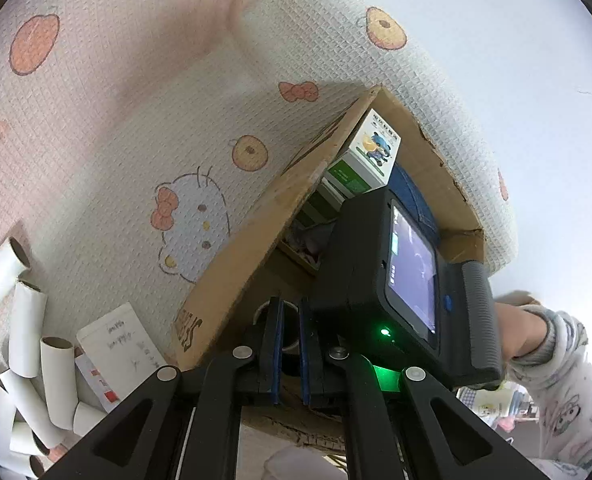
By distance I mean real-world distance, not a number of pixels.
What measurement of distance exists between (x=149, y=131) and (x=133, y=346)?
25.9 cm

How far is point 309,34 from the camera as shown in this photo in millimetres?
214

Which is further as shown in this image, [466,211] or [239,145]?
[239,145]

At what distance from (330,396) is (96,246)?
0.279 metres

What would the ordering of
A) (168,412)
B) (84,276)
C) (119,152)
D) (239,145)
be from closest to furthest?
(168,412) → (84,276) → (119,152) → (239,145)

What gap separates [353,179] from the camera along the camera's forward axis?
8.38 inches

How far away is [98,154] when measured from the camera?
22.2cm

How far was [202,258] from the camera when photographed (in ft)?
0.909

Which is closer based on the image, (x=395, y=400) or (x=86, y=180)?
(x=395, y=400)

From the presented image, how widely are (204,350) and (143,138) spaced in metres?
0.290

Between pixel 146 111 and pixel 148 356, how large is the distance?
0.303 m

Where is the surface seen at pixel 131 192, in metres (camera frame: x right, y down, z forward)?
(-0.193, -0.056, 0.244)

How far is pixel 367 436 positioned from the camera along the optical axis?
0.142 feet

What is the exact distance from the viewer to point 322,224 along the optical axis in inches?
11.06

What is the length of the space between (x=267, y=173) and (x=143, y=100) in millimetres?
212

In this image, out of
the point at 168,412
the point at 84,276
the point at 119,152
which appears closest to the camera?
the point at 168,412

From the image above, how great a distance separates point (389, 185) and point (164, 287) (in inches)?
10.46

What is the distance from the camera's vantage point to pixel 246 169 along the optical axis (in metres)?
0.327

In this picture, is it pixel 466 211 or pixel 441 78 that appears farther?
pixel 466 211

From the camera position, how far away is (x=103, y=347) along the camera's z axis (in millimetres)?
176

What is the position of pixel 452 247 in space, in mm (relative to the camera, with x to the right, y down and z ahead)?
(219, 10, 300)

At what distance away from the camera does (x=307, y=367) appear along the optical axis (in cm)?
7.5

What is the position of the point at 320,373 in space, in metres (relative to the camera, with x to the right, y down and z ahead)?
(0.008, 0.043, 0.072)
